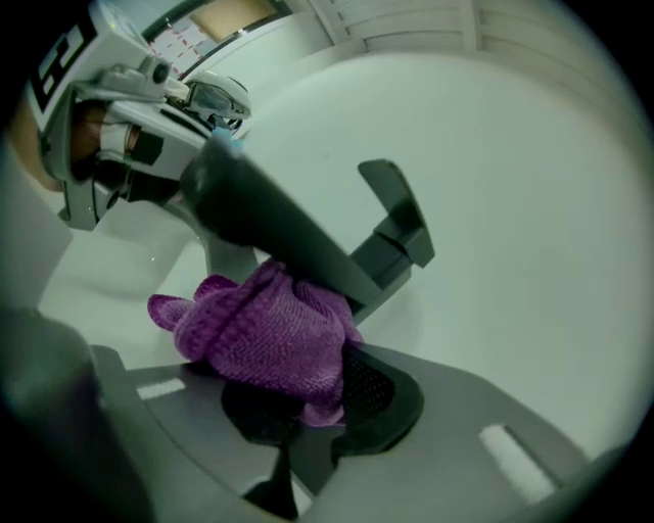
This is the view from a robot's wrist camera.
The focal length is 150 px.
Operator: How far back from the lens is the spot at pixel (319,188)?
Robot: ~10.8 inches.
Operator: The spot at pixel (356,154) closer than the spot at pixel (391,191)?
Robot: No.
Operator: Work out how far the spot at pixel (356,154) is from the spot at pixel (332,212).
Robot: ~5.7 inches.
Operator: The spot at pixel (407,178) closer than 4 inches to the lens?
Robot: No.
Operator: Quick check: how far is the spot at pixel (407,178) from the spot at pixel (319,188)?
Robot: ~6.0 inches.
